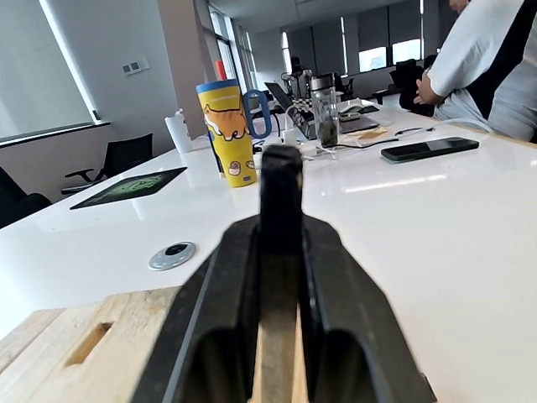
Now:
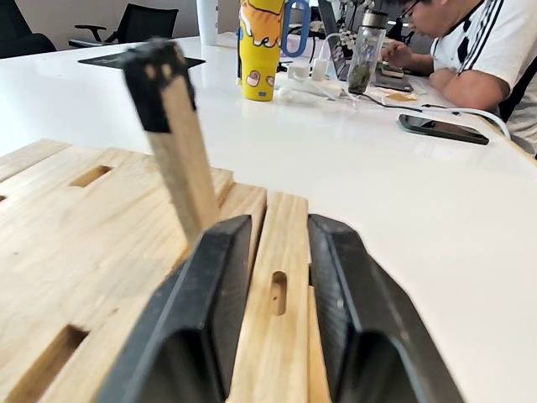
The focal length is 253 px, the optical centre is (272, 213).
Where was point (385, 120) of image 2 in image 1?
[369, 160]
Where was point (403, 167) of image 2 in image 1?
[414, 199]
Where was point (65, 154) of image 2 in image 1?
[60, 321]
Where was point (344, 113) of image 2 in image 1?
[327, 168]
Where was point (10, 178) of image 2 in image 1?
[2, 376]
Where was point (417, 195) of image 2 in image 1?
[448, 225]
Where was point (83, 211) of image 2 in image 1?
[83, 401]
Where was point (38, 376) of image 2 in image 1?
out of view
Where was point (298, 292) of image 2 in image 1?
out of view
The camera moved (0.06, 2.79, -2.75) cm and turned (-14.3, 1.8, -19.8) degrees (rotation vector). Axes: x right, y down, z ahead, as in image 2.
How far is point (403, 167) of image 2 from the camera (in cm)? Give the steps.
In image 1: (414, 199)
Lens distortion: small
With the camera's turn undone = (414, 199) rotated by (14.3, -1.8, 19.8) degrees = (414, 185)
Shift in y = 185 - 167 = 18 px
Pixels from centre = 185 - 213 = -28 px
Depth = (focal length * move down - pixels from centre * move ahead) / shift = (253 * 2.79 - (-28) * (-2.75)) / 18 = (705.87 - 77) / 18 = 628.87 / 18 = 34.9 cm
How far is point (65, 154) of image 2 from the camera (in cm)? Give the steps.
In image 1: (60, 321)
Lens distortion: small
With the camera's turn undone = (60, 321) rotated by (14.3, -1.8, 19.8) degrees = (41, 179)
Shift in y = 179 - 154 = 25 px
Pixels from centre = 179 - 213 = -34 px
Depth = (focal length * move down - pixels from centre * move ahead) / shift = (253 * 2.79 - (-34) * (-2.75)) / 25 = (705.87 - 93.5) / 25 = 612.37 / 25 = 24.5 cm
